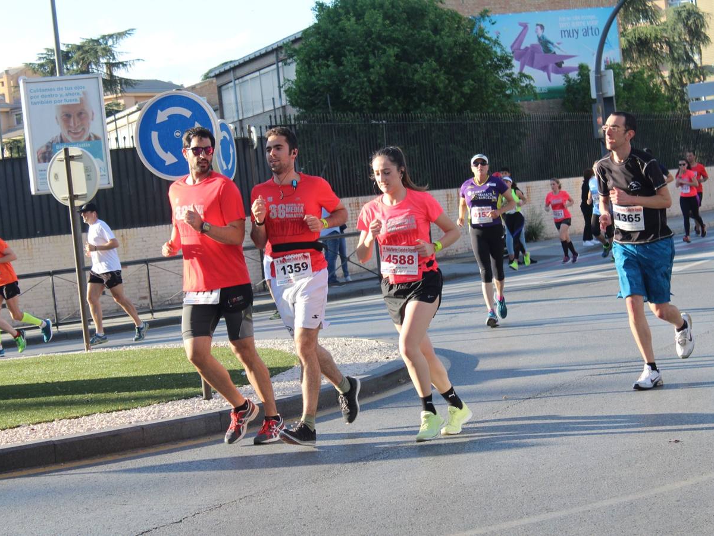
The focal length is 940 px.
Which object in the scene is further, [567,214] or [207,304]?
[567,214]

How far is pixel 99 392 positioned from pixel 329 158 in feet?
47.1

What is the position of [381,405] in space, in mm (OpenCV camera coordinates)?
(190, 1083, 7424)

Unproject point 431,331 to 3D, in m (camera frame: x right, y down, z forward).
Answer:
(0.90, 0.77, 11.36)

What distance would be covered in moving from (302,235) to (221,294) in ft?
2.18

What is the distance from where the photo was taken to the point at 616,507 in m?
4.37

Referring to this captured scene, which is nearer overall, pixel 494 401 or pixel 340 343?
pixel 494 401

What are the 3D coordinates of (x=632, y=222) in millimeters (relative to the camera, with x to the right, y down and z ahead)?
(2023, -334, 6870)

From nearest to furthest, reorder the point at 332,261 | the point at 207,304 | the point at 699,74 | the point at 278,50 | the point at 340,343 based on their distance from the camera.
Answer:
1. the point at 207,304
2. the point at 340,343
3. the point at 332,261
4. the point at 278,50
5. the point at 699,74

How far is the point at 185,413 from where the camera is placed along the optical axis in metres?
7.09

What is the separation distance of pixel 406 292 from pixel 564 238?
1370cm

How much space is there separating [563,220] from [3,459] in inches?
598

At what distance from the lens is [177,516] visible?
16.0 feet

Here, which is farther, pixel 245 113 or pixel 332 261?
pixel 245 113

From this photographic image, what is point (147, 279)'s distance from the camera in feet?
58.1

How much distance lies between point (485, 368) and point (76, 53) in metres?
46.1

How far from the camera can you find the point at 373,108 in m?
26.9

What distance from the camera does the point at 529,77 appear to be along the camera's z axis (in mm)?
34225

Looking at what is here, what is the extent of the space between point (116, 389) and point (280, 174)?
3.23m

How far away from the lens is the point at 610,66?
38042mm

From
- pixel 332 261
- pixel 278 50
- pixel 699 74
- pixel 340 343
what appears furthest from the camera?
pixel 699 74

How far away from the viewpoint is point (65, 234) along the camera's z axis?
19370mm

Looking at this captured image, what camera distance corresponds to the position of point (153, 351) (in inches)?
443
